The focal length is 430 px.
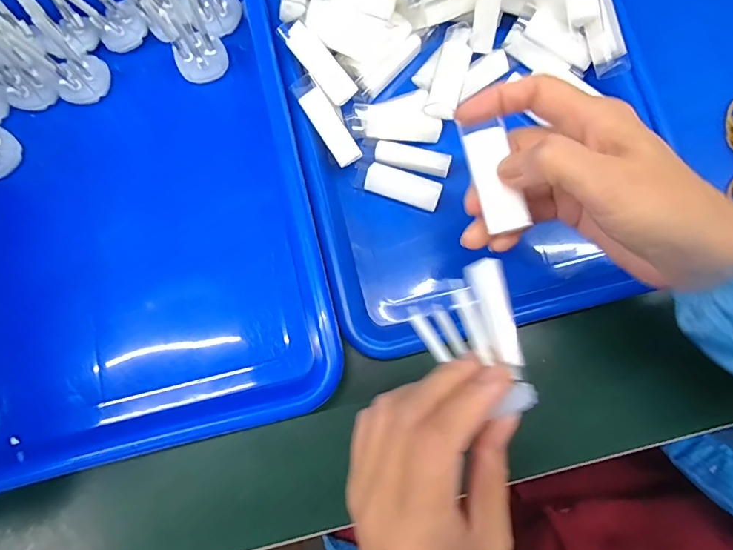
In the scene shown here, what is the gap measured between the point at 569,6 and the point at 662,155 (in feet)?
0.575

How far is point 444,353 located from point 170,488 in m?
0.218

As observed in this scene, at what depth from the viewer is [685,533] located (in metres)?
0.226

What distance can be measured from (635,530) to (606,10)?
0.343m

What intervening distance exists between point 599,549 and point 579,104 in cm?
24.2

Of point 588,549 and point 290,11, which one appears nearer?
point 588,549

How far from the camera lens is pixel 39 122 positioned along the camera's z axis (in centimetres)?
32.0

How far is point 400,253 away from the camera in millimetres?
317

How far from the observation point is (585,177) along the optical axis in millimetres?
184

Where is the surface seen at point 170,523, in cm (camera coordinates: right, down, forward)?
(-13.0, 16.6, 29.1)

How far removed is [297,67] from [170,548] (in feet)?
1.118

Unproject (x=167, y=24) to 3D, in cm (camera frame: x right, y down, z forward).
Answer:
(-14.3, -18.1, 31.3)

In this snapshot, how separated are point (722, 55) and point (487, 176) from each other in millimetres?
484

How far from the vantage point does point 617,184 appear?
0.182 metres

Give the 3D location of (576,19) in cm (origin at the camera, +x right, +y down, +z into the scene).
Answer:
(15.1, -18.2, 29.6)

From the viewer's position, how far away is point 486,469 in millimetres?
193

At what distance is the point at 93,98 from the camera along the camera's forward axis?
0.315 m

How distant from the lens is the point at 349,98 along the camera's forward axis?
317 millimetres

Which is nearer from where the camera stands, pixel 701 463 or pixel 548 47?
pixel 701 463

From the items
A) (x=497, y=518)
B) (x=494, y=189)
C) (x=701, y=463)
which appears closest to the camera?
(x=497, y=518)

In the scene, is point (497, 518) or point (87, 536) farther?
point (87, 536)

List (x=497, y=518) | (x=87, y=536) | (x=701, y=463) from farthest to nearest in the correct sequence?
(x=87, y=536)
(x=701, y=463)
(x=497, y=518)

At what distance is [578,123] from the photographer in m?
0.206
